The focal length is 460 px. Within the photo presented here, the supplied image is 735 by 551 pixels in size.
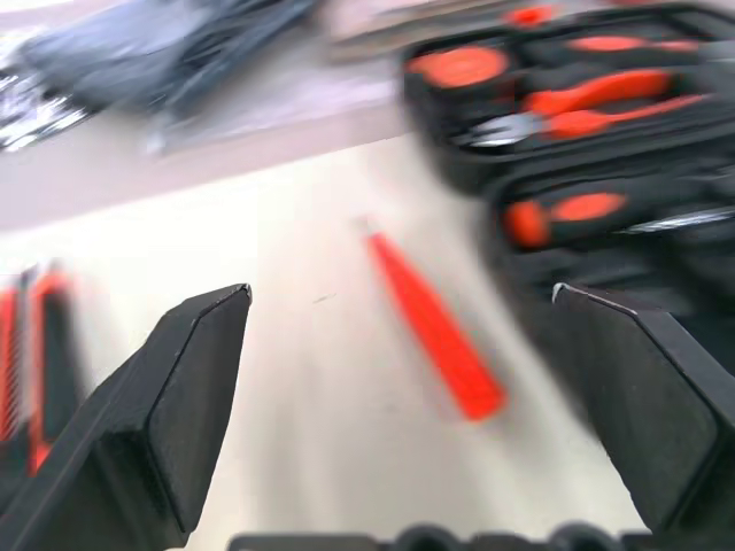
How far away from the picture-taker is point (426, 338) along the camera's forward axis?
19.2cm

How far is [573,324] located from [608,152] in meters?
0.170

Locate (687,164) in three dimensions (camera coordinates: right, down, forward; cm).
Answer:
(15.8, -5.6, 22.3)

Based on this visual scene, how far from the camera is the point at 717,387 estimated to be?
0.205ft

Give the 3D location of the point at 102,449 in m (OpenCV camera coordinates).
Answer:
(-0.033, 0.022, 0.056)

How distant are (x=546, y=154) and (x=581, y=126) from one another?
0.119 feet

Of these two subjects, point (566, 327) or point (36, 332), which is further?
point (36, 332)

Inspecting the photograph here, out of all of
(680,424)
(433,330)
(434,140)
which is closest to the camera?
(680,424)

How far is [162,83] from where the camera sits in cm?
29.1

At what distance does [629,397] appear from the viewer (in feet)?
0.251

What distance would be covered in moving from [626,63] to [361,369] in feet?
0.838

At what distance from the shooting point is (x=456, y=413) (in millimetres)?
174

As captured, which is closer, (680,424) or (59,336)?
(680,424)

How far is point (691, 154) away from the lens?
8.95 inches

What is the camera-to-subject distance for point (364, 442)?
0.171m

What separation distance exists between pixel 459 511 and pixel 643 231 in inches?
5.82

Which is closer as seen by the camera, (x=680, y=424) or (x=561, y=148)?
(x=680, y=424)

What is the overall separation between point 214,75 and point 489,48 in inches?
7.31

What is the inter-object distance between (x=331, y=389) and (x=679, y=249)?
0.164 meters

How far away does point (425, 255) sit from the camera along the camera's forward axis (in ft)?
0.730

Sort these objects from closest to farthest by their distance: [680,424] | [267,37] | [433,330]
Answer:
[680,424]
[433,330]
[267,37]

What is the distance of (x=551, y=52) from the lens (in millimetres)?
292

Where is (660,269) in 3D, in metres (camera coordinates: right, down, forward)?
(0.125, -0.004, 0.194)
